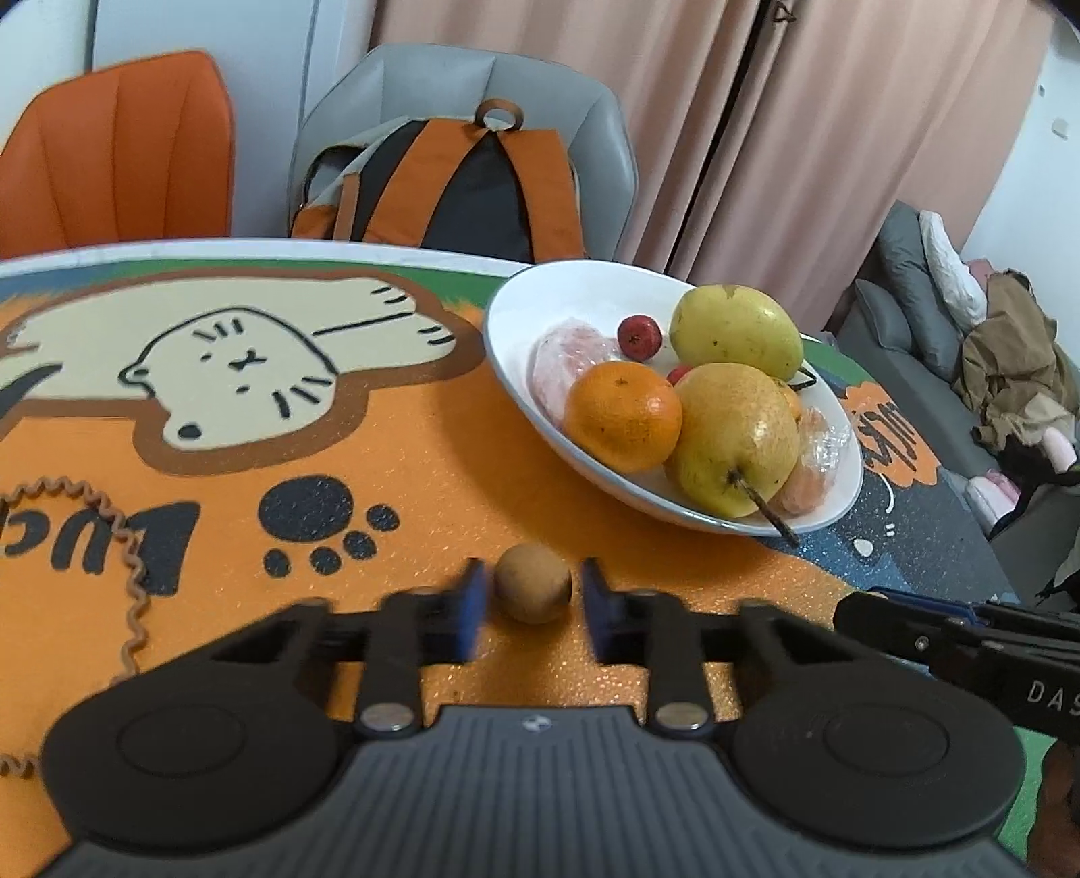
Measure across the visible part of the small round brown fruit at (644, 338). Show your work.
Actual size: about 2.6 cm
Edges: (617, 338), (662, 338)
Size in pixels = 662 - 617 = 45 px
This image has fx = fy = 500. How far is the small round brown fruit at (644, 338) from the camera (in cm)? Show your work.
Distance = focal length * actual size / size in pixels = 500 * 2.6 / 45 = 28.9 cm
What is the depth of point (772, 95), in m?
1.049
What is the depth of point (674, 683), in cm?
6.8
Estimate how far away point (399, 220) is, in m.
0.490
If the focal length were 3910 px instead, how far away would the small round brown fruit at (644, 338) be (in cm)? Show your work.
Distance = focal length * actual size / size in pixels = 3910 * 2.6 / 45 = 225.9 cm
